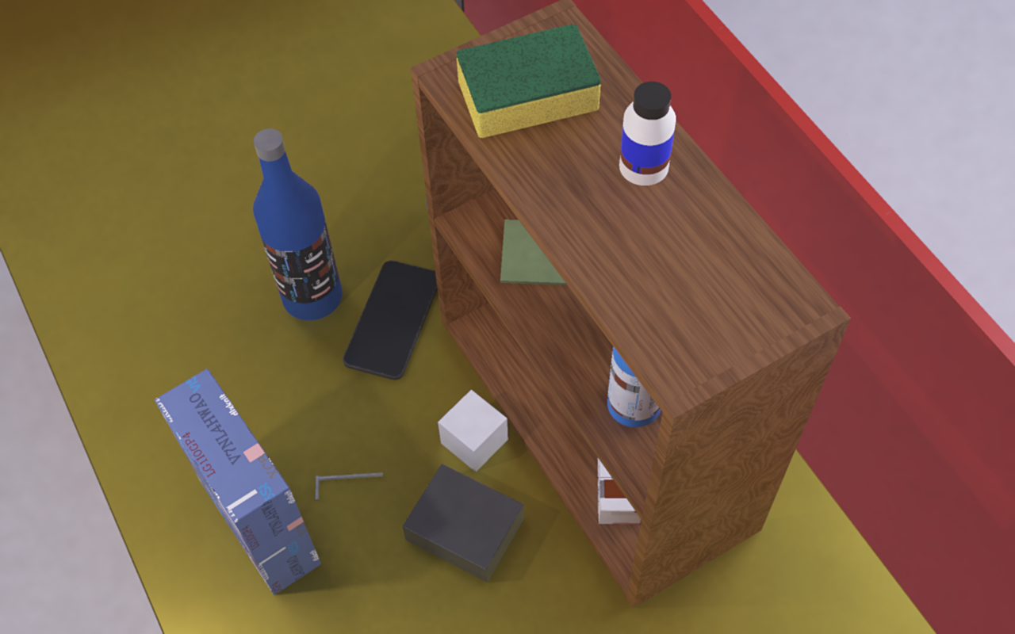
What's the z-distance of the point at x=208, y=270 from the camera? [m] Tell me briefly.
The estimated depth of the point at x=208, y=270 from the camera is 1.57 m.
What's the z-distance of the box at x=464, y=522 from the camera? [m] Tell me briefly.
The estimated depth of the box at x=464, y=522 from the camera is 1.34 m.
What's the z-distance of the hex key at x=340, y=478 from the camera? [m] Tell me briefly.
The estimated depth of the hex key at x=340, y=478 from the camera is 1.41 m.
